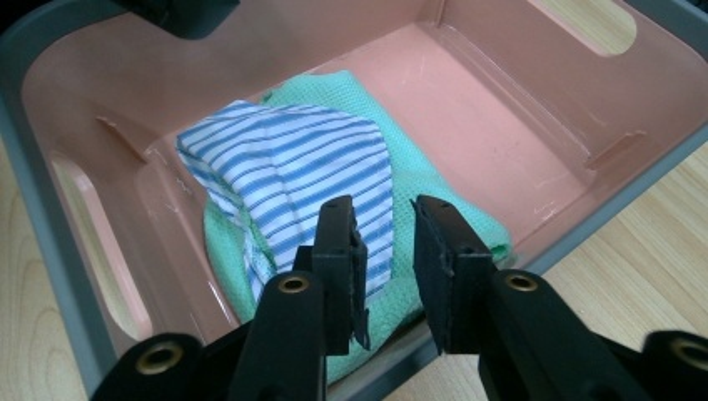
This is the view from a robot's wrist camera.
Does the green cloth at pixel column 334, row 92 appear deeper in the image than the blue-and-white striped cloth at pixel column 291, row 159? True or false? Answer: True
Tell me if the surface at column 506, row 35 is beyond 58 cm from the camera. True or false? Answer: False
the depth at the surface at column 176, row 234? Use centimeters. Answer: Roughly 20.0 cm
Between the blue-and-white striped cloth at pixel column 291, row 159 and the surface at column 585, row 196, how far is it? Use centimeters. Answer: Roughly 17.2 cm
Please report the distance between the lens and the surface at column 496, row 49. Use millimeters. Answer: Roughly 254 mm
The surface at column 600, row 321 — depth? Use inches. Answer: Roughly 7.5 in
